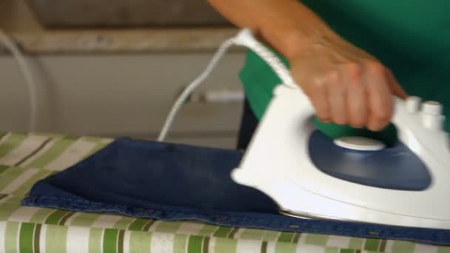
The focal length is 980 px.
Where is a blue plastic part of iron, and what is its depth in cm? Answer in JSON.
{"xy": [370, 164], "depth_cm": 98.6}
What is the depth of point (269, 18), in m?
0.982
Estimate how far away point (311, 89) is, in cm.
89.4
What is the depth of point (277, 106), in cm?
95.5
